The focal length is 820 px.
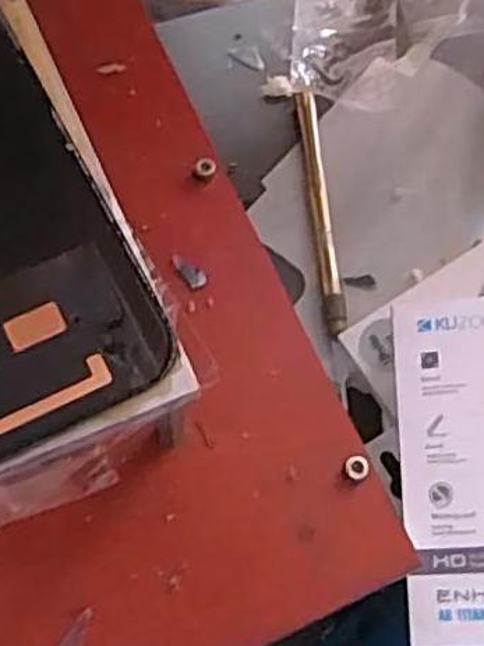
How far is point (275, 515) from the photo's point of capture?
0.688ft

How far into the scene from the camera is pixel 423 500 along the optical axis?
231 mm

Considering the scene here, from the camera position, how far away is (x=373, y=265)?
324mm

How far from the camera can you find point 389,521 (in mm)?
209

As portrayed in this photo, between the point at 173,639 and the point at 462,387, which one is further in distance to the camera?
the point at 462,387

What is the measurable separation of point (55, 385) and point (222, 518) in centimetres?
6.9

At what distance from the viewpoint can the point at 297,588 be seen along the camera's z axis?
20.2 cm

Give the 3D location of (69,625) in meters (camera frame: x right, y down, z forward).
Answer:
(-0.041, 0.073, 0.199)

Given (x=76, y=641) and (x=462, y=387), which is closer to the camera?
(x=76, y=641)

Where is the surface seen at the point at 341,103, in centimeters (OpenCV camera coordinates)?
(4.4, -9.5, 35.7)

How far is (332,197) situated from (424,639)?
18.1cm

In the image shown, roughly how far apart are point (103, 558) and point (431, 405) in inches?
4.11

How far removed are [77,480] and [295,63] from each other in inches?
10.08

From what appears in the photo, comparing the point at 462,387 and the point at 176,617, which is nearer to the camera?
the point at 176,617

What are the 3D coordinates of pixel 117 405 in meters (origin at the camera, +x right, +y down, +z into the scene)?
(-0.024, 0.016, 0.163)

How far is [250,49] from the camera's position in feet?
1.22

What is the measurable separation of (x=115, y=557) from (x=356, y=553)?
0.06 metres

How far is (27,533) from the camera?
0.21m

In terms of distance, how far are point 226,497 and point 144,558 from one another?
2.5 cm

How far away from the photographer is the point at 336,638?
259mm

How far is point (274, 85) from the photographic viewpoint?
0.36 meters
